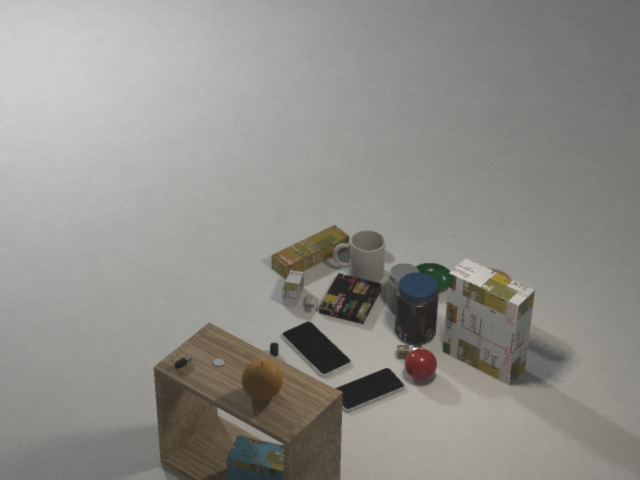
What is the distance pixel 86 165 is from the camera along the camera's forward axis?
3.73m

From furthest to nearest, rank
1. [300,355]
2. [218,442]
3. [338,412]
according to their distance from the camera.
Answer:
1. [300,355]
2. [218,442]
3. [338,412]

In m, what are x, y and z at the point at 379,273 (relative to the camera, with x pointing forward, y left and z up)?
(3.380, -0.129, -0.073)

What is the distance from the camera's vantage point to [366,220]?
11.705ft

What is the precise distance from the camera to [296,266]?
11.138ft

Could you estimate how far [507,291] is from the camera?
3.04m

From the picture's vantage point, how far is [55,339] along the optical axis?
127.32 inches

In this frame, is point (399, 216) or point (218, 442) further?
point (399, 216)

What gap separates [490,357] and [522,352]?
0.07 meters

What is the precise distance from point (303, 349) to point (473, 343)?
350mm

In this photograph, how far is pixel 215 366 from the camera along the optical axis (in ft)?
9.23

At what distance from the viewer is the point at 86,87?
399.8cm

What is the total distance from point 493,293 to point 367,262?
0.39 m

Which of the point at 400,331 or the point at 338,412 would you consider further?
the point at 400,331

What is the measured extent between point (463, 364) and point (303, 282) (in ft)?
1.34

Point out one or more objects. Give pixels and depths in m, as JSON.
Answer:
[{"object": "box", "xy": [309, 251], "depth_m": 3.414}, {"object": "mug", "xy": [364, 255], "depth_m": 3.336}]

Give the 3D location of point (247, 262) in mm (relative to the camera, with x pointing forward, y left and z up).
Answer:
(3442, 161, -50)

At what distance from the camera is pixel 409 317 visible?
318.7 cm
